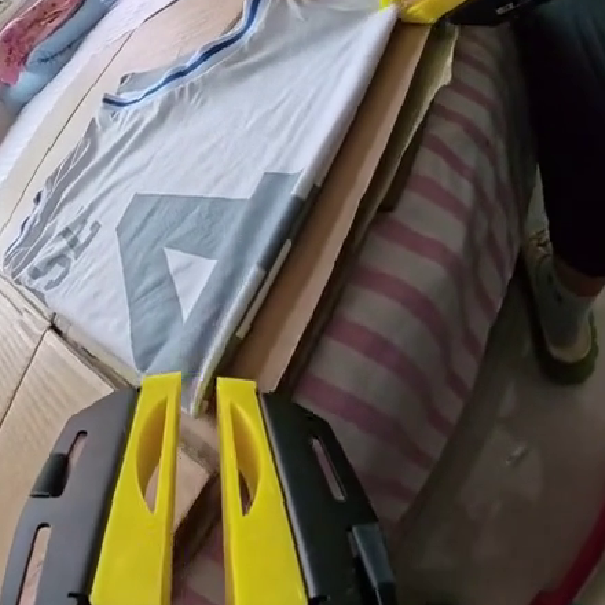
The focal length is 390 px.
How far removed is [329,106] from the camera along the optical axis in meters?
0.270

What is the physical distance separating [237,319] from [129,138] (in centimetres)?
32.9

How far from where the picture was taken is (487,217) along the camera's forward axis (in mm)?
291

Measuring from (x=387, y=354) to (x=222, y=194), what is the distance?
17.2cm

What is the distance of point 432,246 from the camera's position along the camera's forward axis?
9.32 inches

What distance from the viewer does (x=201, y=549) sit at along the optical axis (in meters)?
0.173

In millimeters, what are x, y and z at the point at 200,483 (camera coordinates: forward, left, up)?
(178, 49, -92)

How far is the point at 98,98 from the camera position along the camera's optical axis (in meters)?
0.657

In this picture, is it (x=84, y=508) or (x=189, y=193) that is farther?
(x=189, y=193)

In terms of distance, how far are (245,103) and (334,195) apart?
163mm

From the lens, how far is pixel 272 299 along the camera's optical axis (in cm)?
22.3

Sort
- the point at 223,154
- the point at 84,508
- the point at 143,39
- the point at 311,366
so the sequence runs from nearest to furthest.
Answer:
the point at 84,508 → the point at 311,366 → the point at 223,154 → the point at 143,39

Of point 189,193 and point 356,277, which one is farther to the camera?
point 189,193

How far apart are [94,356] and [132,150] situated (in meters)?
0.247

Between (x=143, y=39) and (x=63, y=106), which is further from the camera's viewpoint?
(x=63, y=106)

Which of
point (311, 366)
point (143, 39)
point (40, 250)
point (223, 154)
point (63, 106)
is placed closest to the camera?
point (311, 366)

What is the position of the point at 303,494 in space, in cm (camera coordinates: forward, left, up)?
(8.0, -0.2, -4.2)

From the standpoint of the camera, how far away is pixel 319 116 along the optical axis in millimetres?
273

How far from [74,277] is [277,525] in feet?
1.209

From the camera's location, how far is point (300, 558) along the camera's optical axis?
2.60 inches

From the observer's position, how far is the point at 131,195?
36.3 centimetres

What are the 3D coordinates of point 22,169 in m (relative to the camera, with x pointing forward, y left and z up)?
(0.807, 0.685, 0.384)

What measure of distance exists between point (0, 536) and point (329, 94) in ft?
1.620
